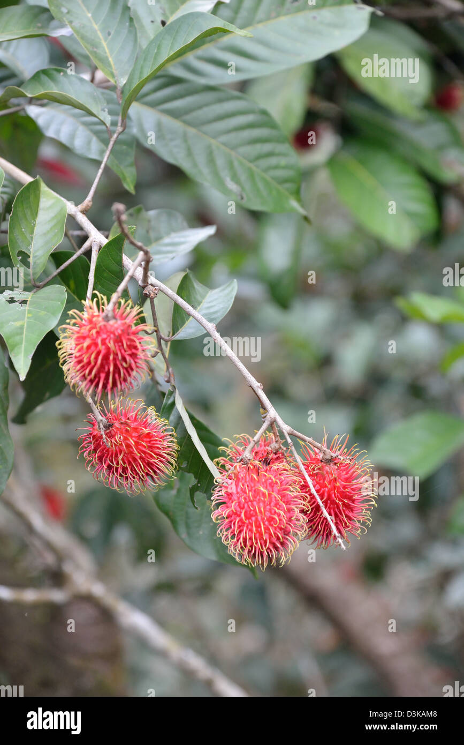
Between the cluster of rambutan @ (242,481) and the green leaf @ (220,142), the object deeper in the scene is the green leaf.
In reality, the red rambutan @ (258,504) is 0.042 meters wide.
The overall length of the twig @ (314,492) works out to 0.061 meters.
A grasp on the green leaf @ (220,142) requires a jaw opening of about 0.061 meters.
